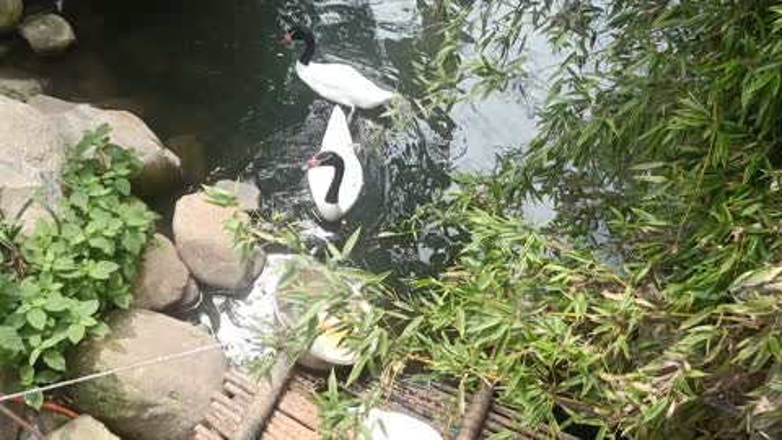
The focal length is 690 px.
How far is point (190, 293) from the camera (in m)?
4.40
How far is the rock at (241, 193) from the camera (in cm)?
496.1
